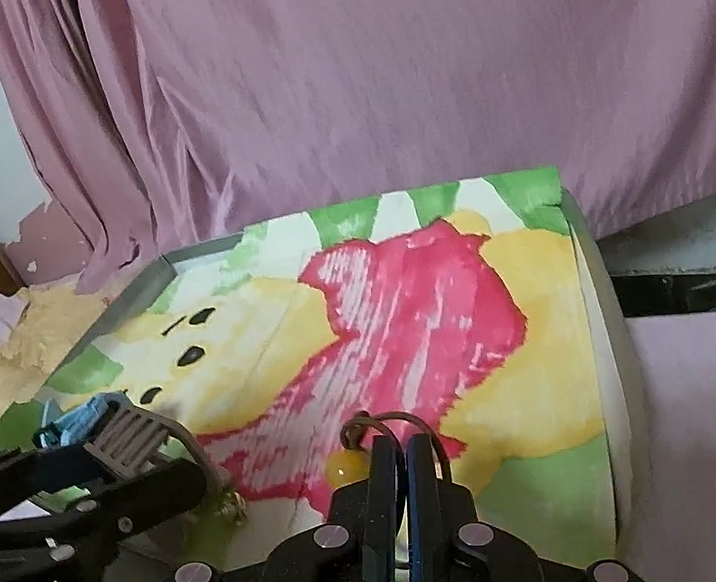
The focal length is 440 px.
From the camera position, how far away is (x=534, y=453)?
0.475ft

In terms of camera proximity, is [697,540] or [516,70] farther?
[516,70]

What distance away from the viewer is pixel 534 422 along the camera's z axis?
0.514 feet

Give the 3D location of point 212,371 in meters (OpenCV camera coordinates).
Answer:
(-0.089, 0.047, 0.255)

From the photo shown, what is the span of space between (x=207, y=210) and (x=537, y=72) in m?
0.700

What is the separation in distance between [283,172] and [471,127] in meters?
0.388

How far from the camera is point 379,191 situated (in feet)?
2.926

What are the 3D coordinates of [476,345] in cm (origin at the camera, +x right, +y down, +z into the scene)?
(5.7, 2.6, 20.5)

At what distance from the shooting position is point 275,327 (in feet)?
0.897

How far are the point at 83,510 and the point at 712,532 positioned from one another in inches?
7.95

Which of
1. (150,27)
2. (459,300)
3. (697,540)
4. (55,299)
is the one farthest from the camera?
(55,299)

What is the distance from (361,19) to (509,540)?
0.883 meters

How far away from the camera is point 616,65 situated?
64.9 cm

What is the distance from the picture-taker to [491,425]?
0.535ft

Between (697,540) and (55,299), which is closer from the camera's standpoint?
(697,540)

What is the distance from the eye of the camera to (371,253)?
0.289m

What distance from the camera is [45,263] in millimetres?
1797
